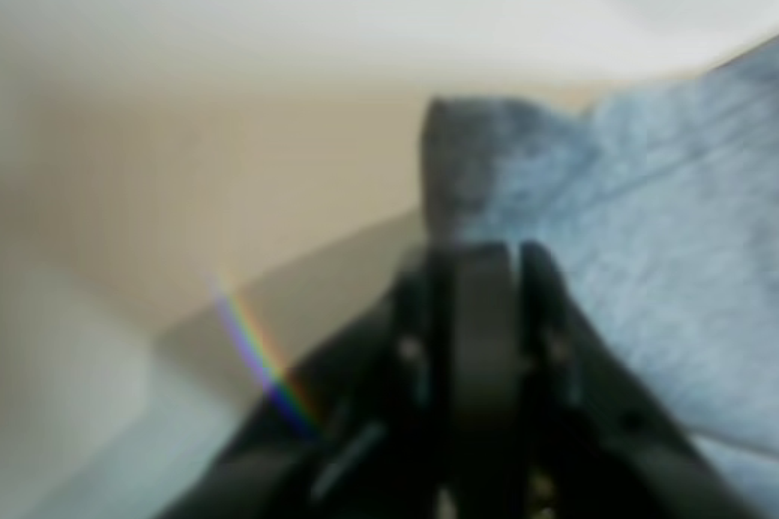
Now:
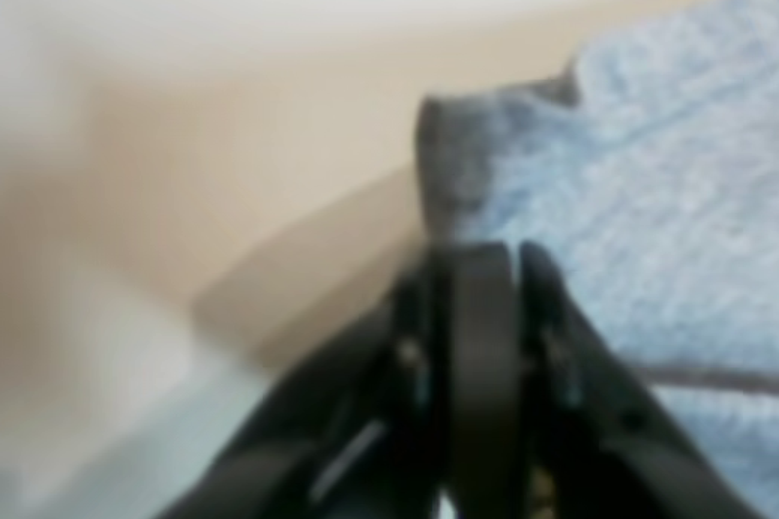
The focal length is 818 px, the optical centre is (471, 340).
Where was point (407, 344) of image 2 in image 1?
on the gripper
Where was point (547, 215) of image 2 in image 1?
hidden
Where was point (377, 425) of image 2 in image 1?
on the gripper
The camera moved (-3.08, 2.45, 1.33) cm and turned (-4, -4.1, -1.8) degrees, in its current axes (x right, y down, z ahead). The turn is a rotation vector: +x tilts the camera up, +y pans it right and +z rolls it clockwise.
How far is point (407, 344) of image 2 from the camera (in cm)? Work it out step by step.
Same point in image 1: it moves with the camera, so can't triangulate
Depth by eye ≈ 10.1 cm
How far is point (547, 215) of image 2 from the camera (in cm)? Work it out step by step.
Same point in image 1: hidden, so can't triangulate
Depth by eye ≈ 18.7 cm
